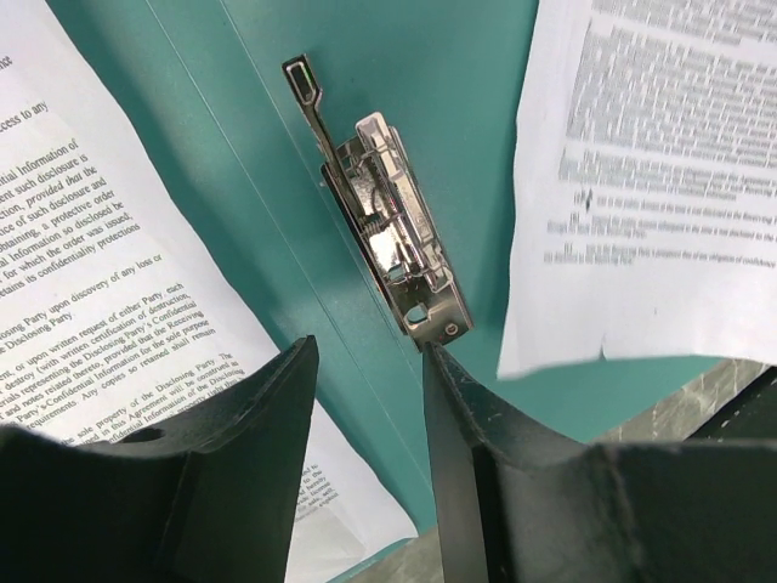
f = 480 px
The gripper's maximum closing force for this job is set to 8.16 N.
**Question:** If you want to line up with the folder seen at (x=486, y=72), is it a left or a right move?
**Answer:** Right.

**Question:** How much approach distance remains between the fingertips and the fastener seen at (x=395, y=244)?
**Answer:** 51 mm.

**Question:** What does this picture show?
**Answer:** A dark gripper is reaching toward a shiny metal clip mechanism on a green surface, with printed papers on both sides.

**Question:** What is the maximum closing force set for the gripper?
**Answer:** The maximum closing force is set to 8.16 N.

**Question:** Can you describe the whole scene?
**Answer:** A shiny metal clip mechanism with a lever lies on a flat green surface that has crease lines along it. Sheets of white paper with printed text lie to the left and right, and the one on the right looks blurry. Two black gripper fingers reach in from the bottom, and a bit of grey speckled surface shows beyond the green edge.

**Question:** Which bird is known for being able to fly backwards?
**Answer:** The hummingbird

